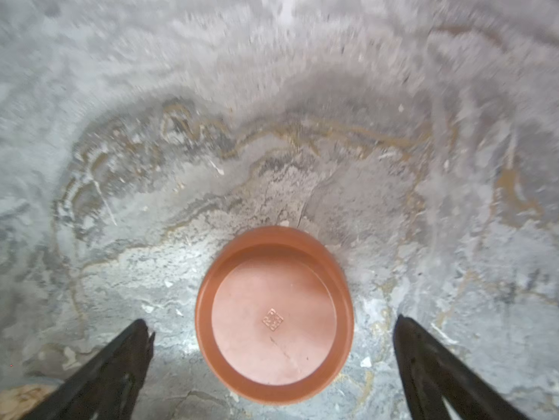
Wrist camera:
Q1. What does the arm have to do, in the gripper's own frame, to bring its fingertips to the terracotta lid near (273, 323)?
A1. Left 0.2 centimeters / down 2.9 centimeters / forward 2.6 centimeters.

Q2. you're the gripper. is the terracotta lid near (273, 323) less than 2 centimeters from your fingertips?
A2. No.

